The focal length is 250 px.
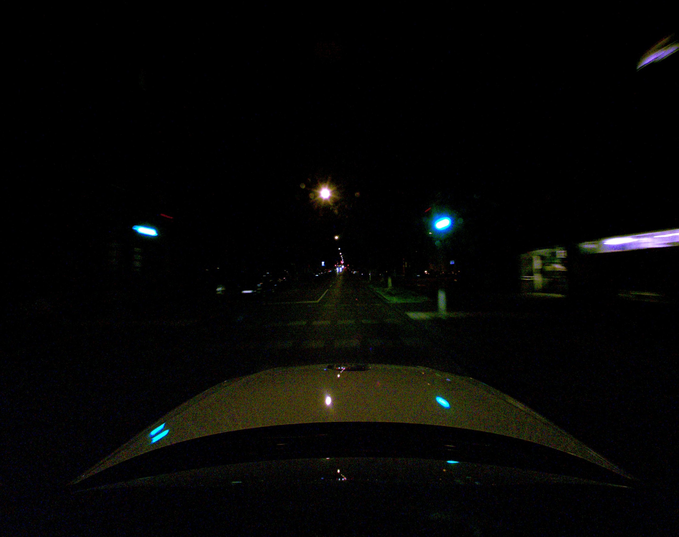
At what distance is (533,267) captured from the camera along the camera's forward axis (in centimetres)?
1375

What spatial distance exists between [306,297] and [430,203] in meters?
8.69

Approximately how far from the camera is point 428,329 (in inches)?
241

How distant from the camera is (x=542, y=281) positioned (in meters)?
14.5

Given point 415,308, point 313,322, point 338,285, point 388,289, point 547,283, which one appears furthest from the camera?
point 338,285

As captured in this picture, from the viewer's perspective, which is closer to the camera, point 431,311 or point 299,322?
point 299,322

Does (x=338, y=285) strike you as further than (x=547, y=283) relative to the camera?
Yes

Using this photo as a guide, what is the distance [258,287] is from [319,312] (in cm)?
666

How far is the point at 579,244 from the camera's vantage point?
1059 cm

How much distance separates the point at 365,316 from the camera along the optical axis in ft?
26.5

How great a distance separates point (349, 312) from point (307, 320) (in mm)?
1768

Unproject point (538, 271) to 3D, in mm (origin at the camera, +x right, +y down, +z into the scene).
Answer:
(10523, 222, 13772)

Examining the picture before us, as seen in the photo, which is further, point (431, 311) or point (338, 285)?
point (338, 285)

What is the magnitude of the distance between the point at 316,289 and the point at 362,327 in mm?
13600

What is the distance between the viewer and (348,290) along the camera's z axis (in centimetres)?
1849

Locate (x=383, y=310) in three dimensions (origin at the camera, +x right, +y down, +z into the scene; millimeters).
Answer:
(1399, 1542, 9143)

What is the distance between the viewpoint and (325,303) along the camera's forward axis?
11362 millimetres

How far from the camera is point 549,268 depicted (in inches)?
579

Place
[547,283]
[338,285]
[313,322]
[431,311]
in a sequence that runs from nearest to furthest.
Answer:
[313,322]
[431,311]
[547,283]
[338,285]

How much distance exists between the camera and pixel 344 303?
36.9 feet

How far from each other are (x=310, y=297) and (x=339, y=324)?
23.9 feet

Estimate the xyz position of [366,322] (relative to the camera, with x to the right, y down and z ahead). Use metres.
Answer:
(0.62, 1.52, 7.05)

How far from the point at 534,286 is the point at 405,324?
1099 centimetres
